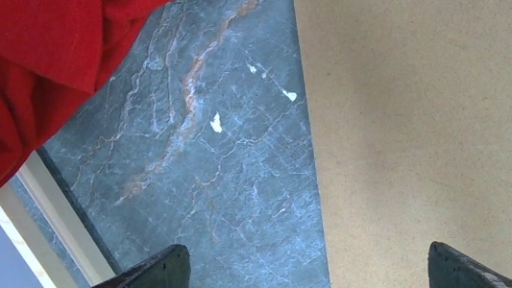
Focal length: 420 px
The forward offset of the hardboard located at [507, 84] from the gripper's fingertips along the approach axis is 3.0 in.
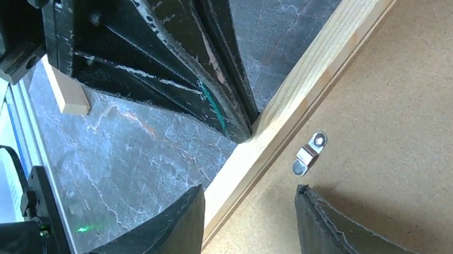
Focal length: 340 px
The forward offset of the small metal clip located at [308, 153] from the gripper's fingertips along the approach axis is 0.6 in.
